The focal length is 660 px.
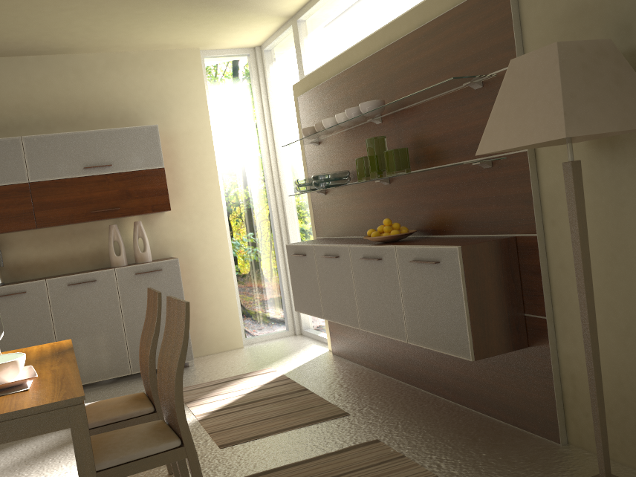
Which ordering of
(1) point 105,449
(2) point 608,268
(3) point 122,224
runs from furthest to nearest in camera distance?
(3) point 122,224 > (2) point 608,268 > (1) point 105,449

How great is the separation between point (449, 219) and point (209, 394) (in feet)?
7.78

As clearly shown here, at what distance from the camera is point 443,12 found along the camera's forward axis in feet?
12.1

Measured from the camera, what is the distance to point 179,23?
5.56 metres

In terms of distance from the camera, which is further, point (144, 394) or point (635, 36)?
point (144, 394)

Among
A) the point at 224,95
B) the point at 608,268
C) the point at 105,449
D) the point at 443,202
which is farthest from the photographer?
the point at 224,95

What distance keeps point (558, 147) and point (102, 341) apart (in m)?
4.25

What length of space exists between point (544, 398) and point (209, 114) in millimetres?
4443

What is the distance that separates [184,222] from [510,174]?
381 centimetres

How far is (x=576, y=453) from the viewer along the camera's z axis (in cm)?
313

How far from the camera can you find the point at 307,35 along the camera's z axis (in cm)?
567

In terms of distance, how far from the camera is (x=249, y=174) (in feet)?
22.1

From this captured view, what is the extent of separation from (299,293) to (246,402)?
105 cm

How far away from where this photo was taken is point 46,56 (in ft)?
19.4

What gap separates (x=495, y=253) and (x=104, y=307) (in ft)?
12.3

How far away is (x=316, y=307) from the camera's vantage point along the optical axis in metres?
5.04

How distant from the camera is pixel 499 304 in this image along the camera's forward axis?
130 inches

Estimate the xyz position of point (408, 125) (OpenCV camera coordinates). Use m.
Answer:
(0.56, -0.70, 4.11)

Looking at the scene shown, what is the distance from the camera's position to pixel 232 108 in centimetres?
668

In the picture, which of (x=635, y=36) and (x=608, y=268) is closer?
(x=635, y=36)

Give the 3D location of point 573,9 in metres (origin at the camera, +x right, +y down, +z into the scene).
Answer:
(1.08, -0.97, 2.85)

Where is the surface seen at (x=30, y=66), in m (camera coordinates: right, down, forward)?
(-2.57, -1.54, 5.85)

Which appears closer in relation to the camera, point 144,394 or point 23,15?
point 144,394
